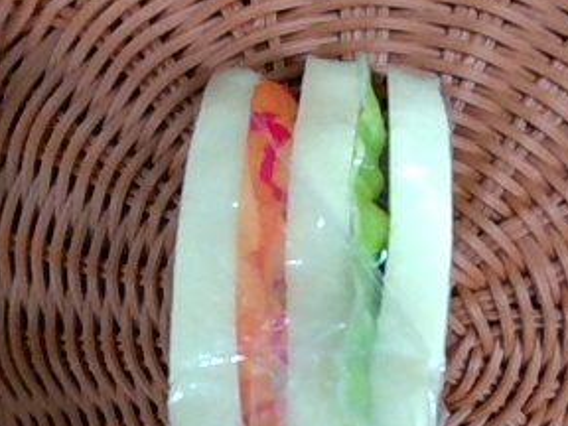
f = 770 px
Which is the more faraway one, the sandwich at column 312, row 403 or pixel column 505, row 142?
Pixel column 505, row 142
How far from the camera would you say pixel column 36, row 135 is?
19.1 centimeters
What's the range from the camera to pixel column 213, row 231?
14.3 centimeters
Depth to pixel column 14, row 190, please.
19.6 centimeters
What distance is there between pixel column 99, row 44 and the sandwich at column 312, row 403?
10.3 centimeters
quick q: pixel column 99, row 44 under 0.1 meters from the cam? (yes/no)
No
